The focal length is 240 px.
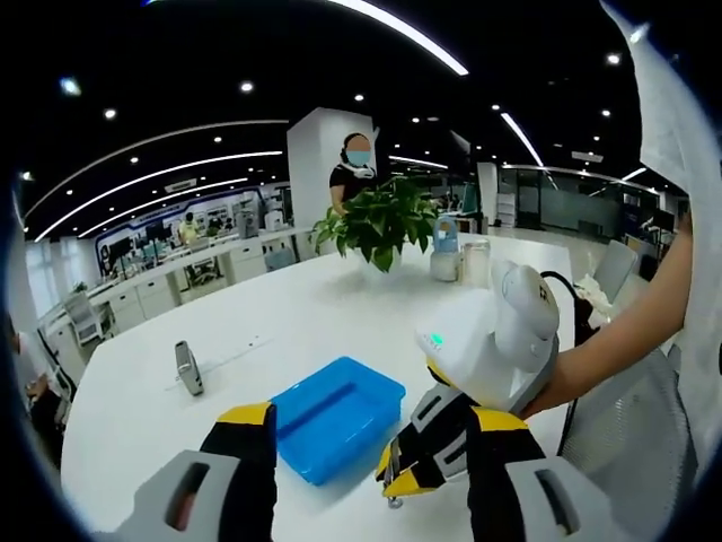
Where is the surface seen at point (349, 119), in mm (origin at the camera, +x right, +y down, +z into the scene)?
(-340, -2383, 2650)

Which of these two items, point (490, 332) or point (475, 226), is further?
point (475, 226)

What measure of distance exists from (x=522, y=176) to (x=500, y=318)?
6.411 metres

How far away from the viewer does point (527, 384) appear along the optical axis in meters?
0.100

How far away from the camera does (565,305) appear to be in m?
0.514

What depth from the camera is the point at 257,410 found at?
87 mm

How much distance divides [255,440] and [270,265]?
3.604 m

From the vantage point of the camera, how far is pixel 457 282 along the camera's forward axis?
29.01 inches

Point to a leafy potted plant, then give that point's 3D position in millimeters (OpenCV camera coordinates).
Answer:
[378, 227], at (12, -163, 593)

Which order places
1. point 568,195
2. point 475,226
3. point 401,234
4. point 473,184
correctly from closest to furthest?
point 401,234
point 473,184
point 475,226
point 568,195

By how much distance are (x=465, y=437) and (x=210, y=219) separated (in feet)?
19.419

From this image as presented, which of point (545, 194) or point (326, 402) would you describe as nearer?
point (326, 402)

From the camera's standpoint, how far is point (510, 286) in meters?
0.097

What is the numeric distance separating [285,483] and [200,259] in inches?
107.71

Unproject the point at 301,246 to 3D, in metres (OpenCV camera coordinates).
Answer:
(-1.128, -0.700, 3.566)

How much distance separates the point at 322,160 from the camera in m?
2.637

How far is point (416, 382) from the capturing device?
14.17 inches

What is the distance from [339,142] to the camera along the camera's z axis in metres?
2.692
